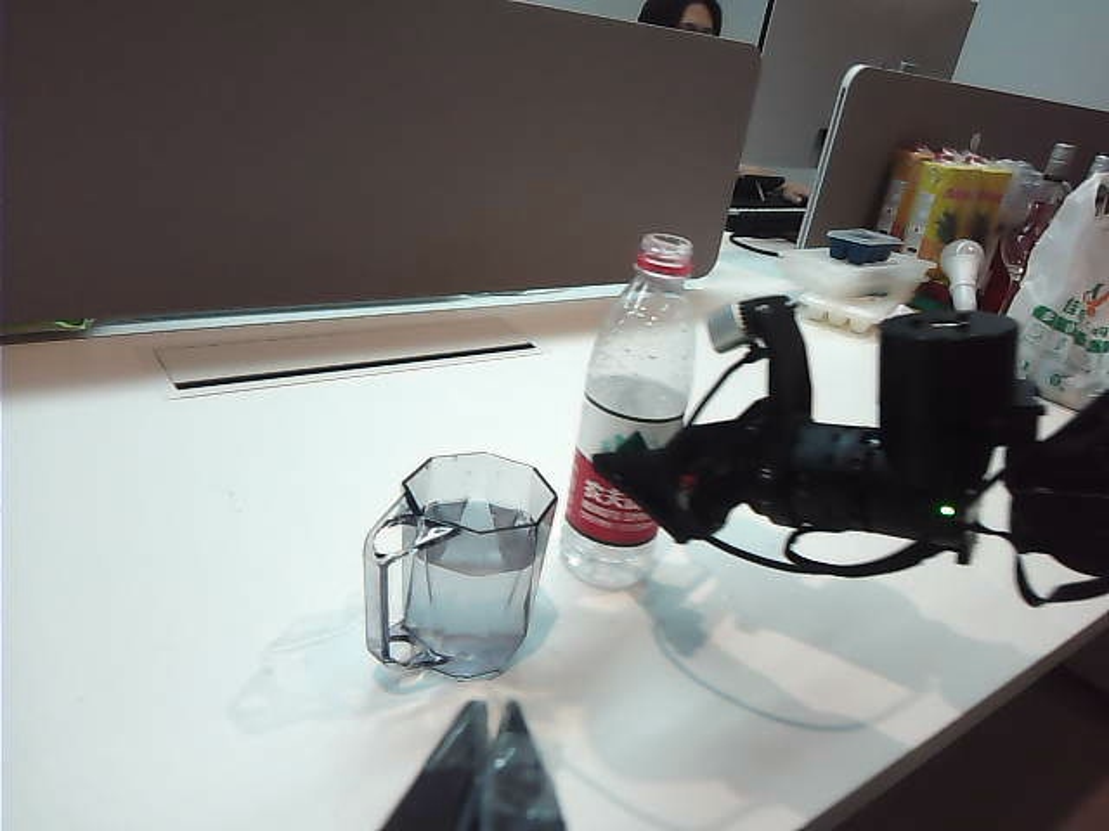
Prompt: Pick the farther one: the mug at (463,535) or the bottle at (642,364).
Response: The bottle

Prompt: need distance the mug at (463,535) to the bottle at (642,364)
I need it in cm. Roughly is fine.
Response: 15 cm

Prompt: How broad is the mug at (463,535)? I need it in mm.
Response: 92 mm

